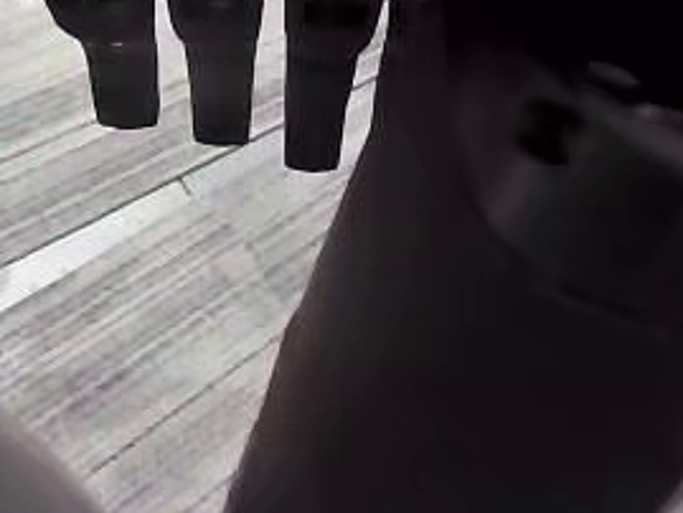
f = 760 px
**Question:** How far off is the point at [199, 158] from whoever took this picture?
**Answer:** 62cm.

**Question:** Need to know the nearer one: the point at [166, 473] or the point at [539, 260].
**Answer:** The point at [539, 260].

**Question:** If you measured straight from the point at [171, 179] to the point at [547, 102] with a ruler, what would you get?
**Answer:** 57cm.

